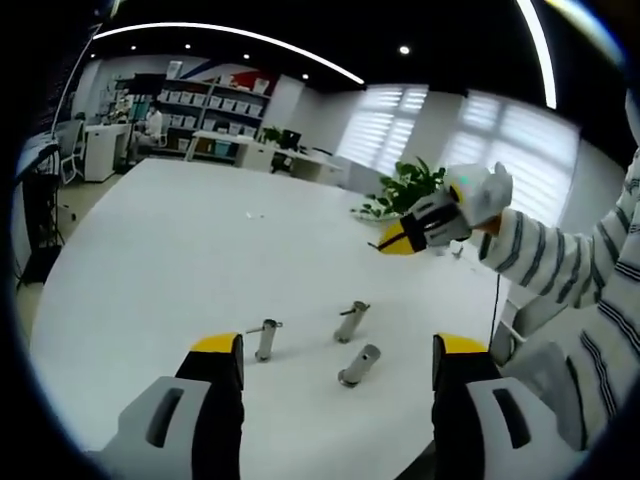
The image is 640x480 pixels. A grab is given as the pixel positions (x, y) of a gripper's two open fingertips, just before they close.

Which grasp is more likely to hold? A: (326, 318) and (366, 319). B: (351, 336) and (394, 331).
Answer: A

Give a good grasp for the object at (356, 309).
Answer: [[326, 320], [368, 323]]

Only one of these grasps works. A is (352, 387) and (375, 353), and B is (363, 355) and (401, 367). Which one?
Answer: A

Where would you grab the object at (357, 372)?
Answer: [[338, 357], [381, 372]]

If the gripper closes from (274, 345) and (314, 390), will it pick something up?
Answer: No

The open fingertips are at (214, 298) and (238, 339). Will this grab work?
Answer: No

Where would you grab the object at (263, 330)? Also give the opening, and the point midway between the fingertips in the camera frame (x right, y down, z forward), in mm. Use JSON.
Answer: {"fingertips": [[260, 321], [264, 361]], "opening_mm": 52, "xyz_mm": [-74, 98, 194]}

